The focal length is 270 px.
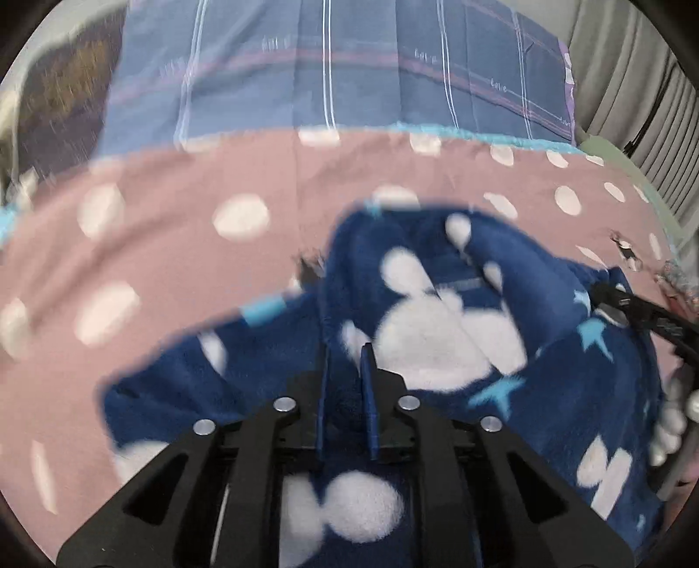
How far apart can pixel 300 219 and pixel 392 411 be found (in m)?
0.271

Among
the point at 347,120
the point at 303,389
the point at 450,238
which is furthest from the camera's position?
the point at 347,120

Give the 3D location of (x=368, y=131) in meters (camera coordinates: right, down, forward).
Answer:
(0.039, -0.273, 0.423)

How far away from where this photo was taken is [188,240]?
257 mm

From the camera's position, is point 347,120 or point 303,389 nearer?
point 303,389

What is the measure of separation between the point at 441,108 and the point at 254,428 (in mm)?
690

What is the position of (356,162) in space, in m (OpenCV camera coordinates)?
(0.015, -0.182, 0.371)

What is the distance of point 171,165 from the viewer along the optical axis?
0.296 meters

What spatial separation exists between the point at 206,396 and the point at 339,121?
542 millimetres

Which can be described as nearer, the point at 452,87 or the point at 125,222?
the point at 125,222

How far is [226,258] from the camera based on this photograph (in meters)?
0.245

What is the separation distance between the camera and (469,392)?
0.333 ft

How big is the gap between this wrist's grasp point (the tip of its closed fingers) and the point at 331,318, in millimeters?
21

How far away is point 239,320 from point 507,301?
18.3 cm

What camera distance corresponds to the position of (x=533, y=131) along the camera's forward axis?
0.591 m

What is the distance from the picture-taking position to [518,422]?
8.6 centimetres

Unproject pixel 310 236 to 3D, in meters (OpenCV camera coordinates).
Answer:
(-0.040, -0.054, 0.294)

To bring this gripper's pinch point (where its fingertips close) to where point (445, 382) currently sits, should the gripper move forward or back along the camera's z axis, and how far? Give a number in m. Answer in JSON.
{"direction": "back", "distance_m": 0.024}

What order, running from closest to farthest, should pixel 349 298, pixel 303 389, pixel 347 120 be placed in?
pixel 303 389
pixel 349 298
pixel 347 120

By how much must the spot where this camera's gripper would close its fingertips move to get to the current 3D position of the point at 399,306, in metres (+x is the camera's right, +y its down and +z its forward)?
(0.028, -0.024, 0.007)

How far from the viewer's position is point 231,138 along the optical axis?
1.207 feet

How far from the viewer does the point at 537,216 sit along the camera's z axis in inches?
15.12

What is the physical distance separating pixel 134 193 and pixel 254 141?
0.204 metres

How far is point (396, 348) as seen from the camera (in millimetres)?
121

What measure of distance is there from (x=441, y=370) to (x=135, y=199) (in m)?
0.369

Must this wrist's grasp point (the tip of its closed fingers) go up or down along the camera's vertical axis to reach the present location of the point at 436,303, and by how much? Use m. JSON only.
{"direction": "up", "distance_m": 0.024}

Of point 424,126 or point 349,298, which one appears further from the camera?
point 424,126
